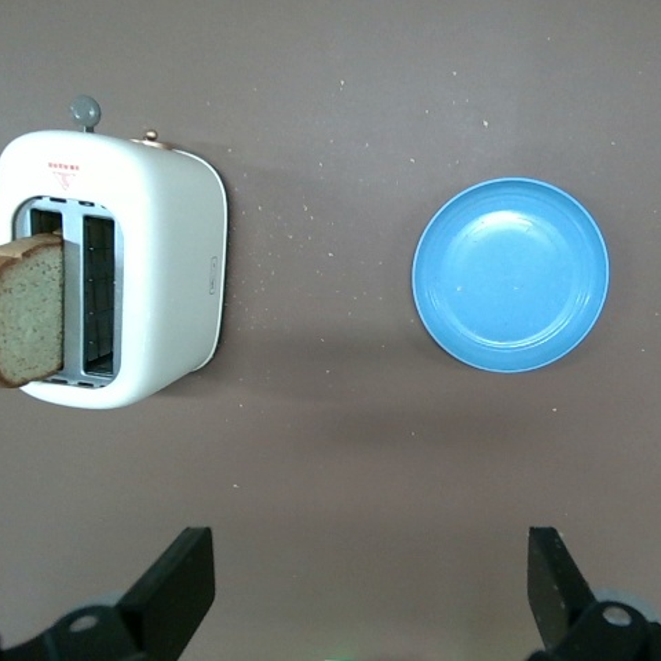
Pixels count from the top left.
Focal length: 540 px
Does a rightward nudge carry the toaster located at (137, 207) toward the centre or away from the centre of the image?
toward the centre
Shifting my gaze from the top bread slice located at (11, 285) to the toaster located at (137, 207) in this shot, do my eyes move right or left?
right
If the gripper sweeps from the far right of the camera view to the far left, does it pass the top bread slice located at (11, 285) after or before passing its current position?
after
